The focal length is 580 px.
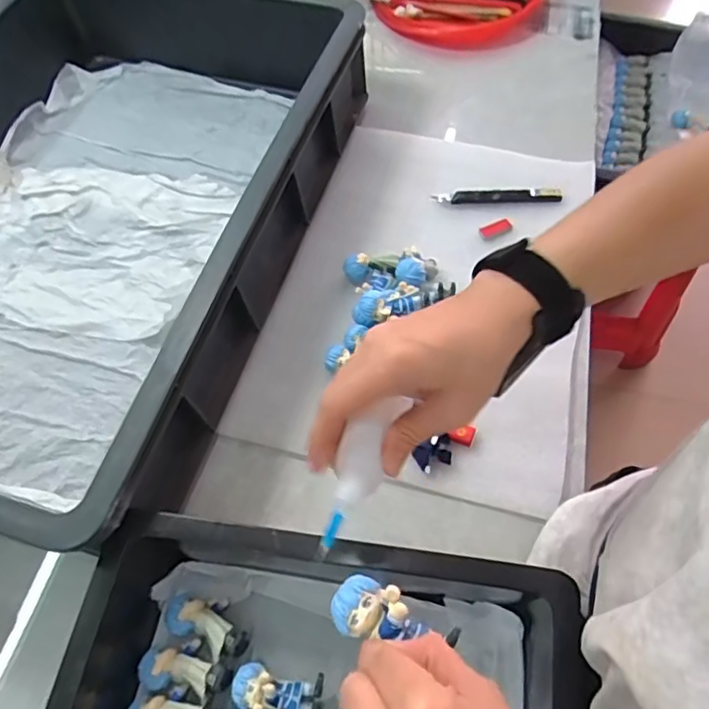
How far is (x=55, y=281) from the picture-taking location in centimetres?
60.4

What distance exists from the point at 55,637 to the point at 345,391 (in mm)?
359

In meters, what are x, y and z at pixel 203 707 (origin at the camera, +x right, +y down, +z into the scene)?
(-0.101, 0.237, 0.404)

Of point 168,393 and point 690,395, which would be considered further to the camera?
point 690,395

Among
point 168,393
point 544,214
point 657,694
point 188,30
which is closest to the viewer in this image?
point 657,694

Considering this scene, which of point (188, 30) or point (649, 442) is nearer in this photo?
point (188, 30)

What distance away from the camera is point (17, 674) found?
17.71 inches

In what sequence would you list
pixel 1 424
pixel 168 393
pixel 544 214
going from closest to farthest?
1. pixel 168 393
2. pixel 1 424
3. pixel 544 214

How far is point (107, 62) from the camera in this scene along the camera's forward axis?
2.480 ft

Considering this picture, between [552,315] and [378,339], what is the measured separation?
0.310 feet

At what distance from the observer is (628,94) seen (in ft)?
3.058

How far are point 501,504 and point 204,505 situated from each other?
0.824ft

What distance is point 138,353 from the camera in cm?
55.4

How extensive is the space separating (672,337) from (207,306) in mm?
1170

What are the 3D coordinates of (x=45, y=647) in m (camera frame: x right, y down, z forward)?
(-0.237, 0.225, 0.467)

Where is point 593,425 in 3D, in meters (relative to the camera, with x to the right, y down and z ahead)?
(0.524, 0.155, 1.237)

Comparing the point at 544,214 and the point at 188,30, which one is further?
the point at 188,30

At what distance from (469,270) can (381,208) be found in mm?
120

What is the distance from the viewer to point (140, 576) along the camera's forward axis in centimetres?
44.8

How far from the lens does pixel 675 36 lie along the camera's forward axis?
3.050 feet

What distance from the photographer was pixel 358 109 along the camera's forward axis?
27.30 inches

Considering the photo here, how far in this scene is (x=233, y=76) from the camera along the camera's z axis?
2.364 ft

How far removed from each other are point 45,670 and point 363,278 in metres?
0.413
